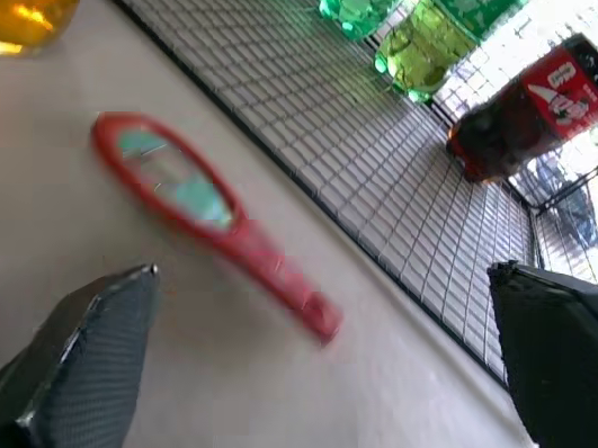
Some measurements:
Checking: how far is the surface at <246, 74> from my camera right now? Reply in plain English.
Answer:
Estimated at 0.228 m.
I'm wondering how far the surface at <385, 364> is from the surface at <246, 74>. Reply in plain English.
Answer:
roughly 0.156 m
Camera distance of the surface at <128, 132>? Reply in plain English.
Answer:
0.143 m or so.
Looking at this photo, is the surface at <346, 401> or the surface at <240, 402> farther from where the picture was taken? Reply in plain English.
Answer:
Farther: the surface at <346, 401>
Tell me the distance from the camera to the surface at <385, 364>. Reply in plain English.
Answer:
About 0.159 m from the camera.
